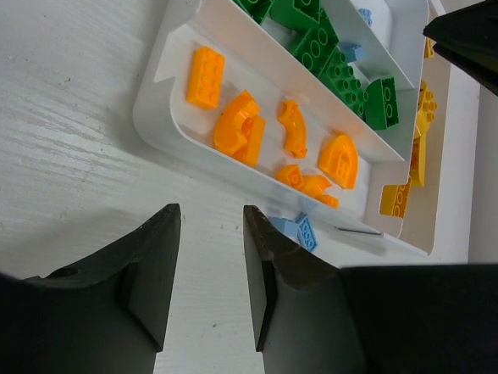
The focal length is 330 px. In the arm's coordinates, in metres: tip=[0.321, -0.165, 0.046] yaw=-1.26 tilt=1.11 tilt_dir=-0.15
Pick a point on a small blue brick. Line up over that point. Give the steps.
Small blue brick: at (290, 226)
Where the gripper would land: (163, 207)
Offset right in the image ≈ 0.094 m
Offset up in the image ≈ -0.015 m
Image right, in the arm's axes = (cos(yaw), sin(yaw)) = (cos(-1.26), sin(-1.26)) = (0.306, -0.952)
Image up, in the arm's axes = (-sin(yaw), cos(yaw)) = (0.952, 0.306)
Move = offset right × image right + offset up × image up = 0.094 × (0.306, -0.952) + (-0.015) × (0.952, 0.306) = (0.014, -0.094) m
New position = tip + move = (0.321, -0.165) + (0.014, -0.094) = (0.335, -0.259) m
Length of the move = √(0.014² + (-0.094)²) = 0.095 m
Lined up to begin with (within 0.02 m)? 0.095 ≥ 0.02, so no
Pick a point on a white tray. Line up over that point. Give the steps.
White tray: at (257, 64)
Where the gripper would land: (163, 207)
Offset right in the image ≈ 0.062 m
Offset up in the image ≈ 0.092 m
Image right, in the arm's axes = (cos(yaw), sin(yaw)) = (cos(-1.26), sin(-1.26)) = (0.306, -0.952)
Image up, in the arm's axes = (-sin(yaw), cos(yaw)) = (0.952, 0.306)
Move = offset right × image right + offset up × image up = 0.062 × (0.306, -0.952) + 0.092 × (0.952, 0.306) = (0.107, -0.031) m
New position = tip + move = (0.321, -0.165) + (0.107, -0.031) = (0.428, -0.196) m
Length of the move = √(0.107² + (-0.031)²) = 0.111 m
Lined up to begin with (within 0.02 m)? 0.111 ≥ 0.02, so no
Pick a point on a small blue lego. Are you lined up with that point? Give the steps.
Small blue lego: at (307, 236)
Where the gripper would land: (163, 207)
Offset right in the image ≈ 0.133 m
Offset up in the image ≈ -0.028 m
Image right, in the arm's axes = (cos(yaw), sin(yaw)) = (cos(-1.26), sin(-1.26)) = (0.306, -0.952)
Image up, in the arm's axes = (-sin(yaw), cos(yaw)) = (0.952, 0.306)
Move = offset right × image right + offset up × image up = 0.133 × (0.306, -0.952) + (-0.028) × (0.952, 0.306) = (0.014, -0.135) m
New position = tip + move = (0.321, -0.165) + (0.014, -0.135) = (0.335, -0.300) m
Length of the move = √(0.014² + (-0.135)²) = 0.136 m
Lined up (within 0.02 m)? 0.136 ≥ 0.02, so no
